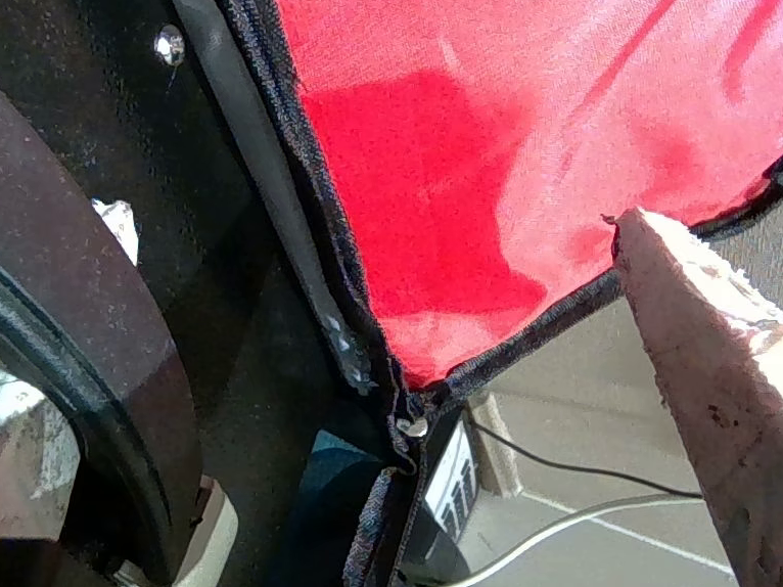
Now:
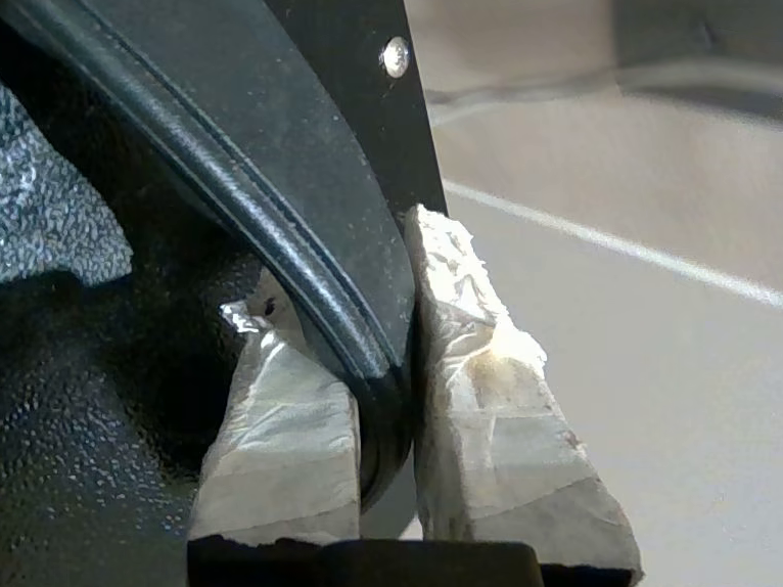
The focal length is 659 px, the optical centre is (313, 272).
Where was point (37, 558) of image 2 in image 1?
out of view
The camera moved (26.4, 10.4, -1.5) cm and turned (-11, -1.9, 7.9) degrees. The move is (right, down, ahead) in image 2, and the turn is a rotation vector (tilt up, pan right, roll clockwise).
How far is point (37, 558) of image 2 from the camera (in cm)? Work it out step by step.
Match in image 1: out of view, so can't triangulate
Estimated depth ≈ 10.8 cm
